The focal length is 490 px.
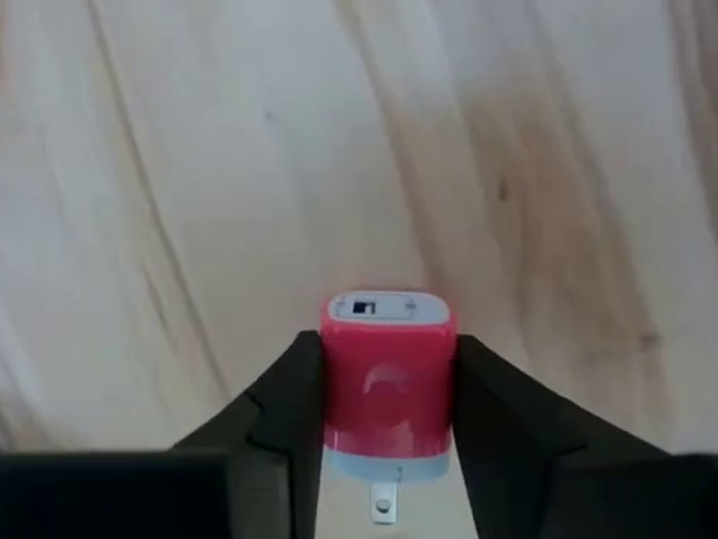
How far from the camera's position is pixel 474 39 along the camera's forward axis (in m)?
0.11

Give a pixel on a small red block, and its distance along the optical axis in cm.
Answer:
(385, 373), 9.4 cm

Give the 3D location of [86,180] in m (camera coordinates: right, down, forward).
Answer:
(-0.070, -0.023, 0.122)

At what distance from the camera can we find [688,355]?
12.3cm

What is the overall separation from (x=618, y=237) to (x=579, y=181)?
1.7 centimetres

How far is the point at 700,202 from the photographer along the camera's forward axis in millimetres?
114

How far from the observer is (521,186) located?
116 millimetres

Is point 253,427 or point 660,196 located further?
point 660,196

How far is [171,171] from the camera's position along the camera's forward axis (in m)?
0.12

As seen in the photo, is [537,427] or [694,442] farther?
[694,442]

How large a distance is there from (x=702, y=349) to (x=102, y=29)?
6.53 inches

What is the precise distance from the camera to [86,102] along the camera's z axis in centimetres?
11.7

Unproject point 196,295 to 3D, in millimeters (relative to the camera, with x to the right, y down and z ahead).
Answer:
(-43, 7, 127)

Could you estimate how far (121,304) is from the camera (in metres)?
0.13

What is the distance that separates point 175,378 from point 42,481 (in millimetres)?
104

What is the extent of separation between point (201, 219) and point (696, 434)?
0.457 feet

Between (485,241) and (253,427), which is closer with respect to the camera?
(253,427)

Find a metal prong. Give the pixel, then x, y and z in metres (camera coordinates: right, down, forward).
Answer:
(383, 502), at (0.005, 0.051, 0.106)

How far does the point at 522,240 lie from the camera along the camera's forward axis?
0.12m
